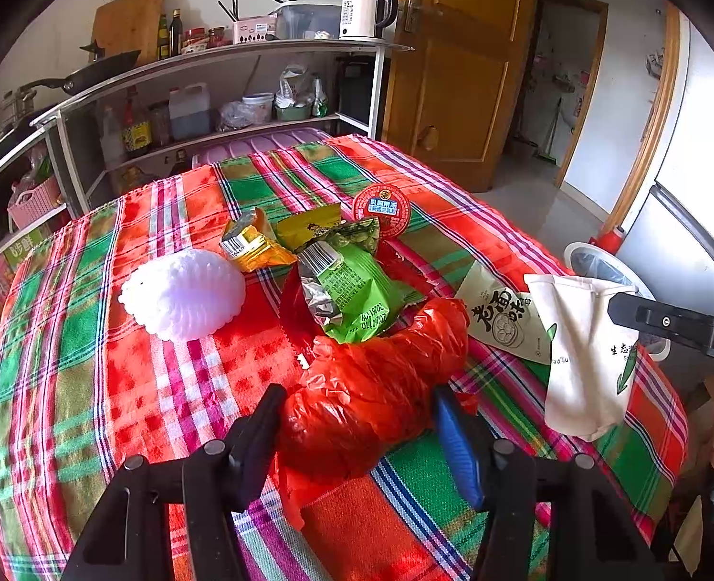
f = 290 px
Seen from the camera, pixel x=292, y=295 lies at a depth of 16.5 centimetres.
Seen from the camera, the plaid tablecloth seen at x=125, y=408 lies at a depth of 11.7 centimetres.
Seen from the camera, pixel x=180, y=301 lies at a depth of 12.1 centimetres.
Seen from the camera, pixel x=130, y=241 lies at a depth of 22.2 centimetres.
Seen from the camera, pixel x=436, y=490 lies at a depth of 11.1 centimetres.
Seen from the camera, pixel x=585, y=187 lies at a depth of 183.6 centimetres.
